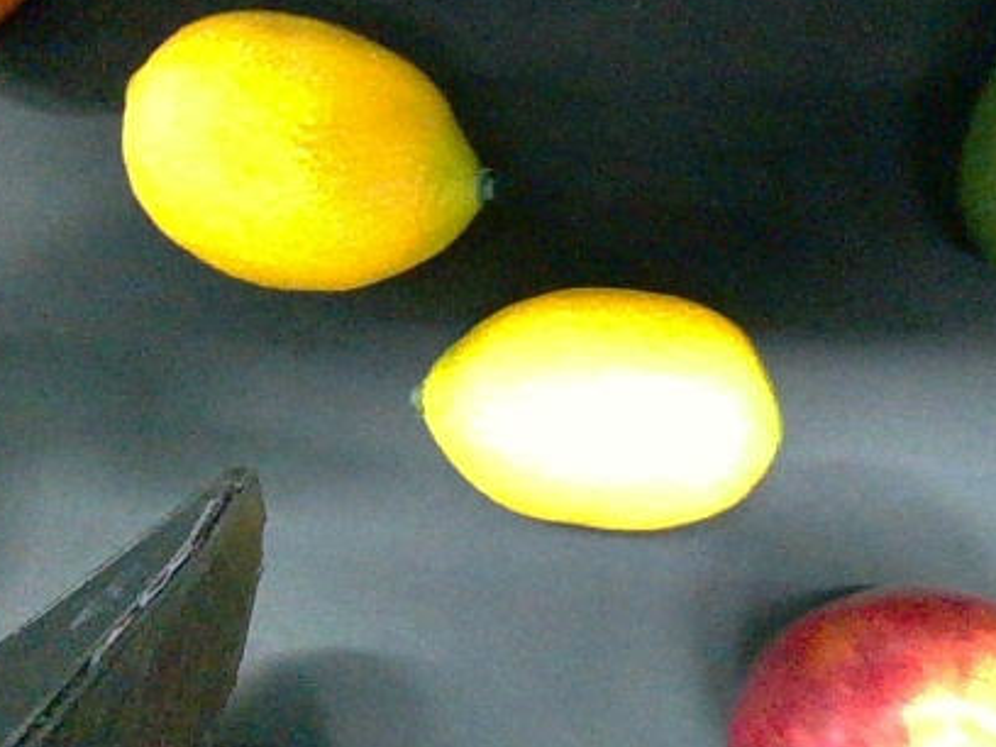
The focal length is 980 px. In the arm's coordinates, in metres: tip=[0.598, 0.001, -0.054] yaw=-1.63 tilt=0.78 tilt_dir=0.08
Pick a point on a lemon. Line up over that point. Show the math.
Lemon: at (596, 406)
Where the gripper would land: (677, 525)
Error right in the picture ≈ -0.017 m
Error up in the picture ≈ 0.025 m
Picture right, in the arm's axes = (cos(yaw), sin(yaw)) = (cos(-1.63), sin(-1.63)) = (-0.059, -0.998)
Picture up, in the arm's axes = (-sin(yaw), cos(yaw)) = (0.998, -0.059)
Move = error right * picture right + error up * picture up = -0.017 * (-0.059, -0.998) + 0.025 * (0.998, -0.059) = (0.026, 0.015) m
Target = tip + move = (0.598, 0.001) + (0.026, 0.015) = (0.624, 0.016) m
Distance to move = sqrt(0.026^2 + 0.015^2) = 0.030 m
Lined up already (within 0.02 m)? 0.030 >= 0.02, so no
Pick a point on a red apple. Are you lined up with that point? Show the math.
Red apple: at (916, 723)
Where the gripper would land: (677, 525)
Error right in the picture ≈ 0.044 m
Error up in the picture ≈ -0.035 m
Picture right, in the arm's axes = (cos(yaw), sin(yaw)) = (cos(-1.63), sin(-1.63)) = (-0.059, -0.998)
Picture up, in the arm's axes = (-sin(yaw), cos(yaw)) = (0.998, -0.059)
Move = error right * picture right + error up * picture up = 0.044 * (-0.059, -0.998) + (-0.035) * (0.998, -0.059) = (-0.038, -0.042) m
Target = tip + move = (0.598, 0.001) + (-0.038, -0.042) = (0.560, -0.041) m
Distance to move = sqrt((-0.038)^2 + (-0.042)^2) = 0.057 m
Lined up (within 0.02 m)? 0.057 >= 0.02, so no
